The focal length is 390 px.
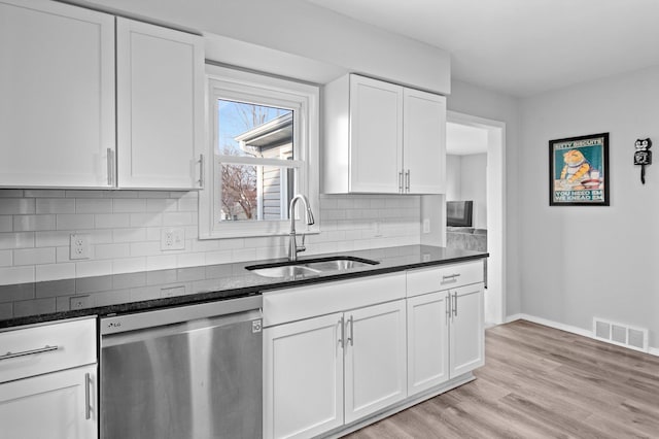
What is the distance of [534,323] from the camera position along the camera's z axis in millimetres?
4285

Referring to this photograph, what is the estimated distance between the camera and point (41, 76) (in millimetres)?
1618

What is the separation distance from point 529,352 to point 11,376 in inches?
144

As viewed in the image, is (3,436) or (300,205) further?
(300,205)

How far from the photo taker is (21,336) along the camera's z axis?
1326mm

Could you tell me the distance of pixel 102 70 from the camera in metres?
1.74

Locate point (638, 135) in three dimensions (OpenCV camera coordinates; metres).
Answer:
(2.79, -0.76, 3.48)

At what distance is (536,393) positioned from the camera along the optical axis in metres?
2.73

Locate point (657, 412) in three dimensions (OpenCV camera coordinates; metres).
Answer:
(2.10, 1.24, 2.48)

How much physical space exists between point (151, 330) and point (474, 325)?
224cm

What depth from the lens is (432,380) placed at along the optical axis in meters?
2.61

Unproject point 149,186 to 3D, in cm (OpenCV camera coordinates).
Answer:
(-88, -16, 188)

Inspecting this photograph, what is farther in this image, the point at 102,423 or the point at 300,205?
the point at 300,205

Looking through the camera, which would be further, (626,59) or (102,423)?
(626,59)

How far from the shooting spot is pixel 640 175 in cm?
345

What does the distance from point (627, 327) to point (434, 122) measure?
268 centimetres

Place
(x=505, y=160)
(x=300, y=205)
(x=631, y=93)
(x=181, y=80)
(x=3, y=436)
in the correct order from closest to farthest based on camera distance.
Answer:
(x=3, y=436)
(x=181, y=80)
(x=300, y=205)
(x=631, y=93)
(x=505, y=160)

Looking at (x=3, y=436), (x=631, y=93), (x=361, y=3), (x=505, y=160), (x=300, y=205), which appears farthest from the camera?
(x=505, y=160)

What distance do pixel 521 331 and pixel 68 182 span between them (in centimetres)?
414

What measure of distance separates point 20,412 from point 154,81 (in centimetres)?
146

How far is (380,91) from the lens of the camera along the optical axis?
272cm

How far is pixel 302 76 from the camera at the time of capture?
2.66 meters

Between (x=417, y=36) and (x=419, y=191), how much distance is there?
1132mm
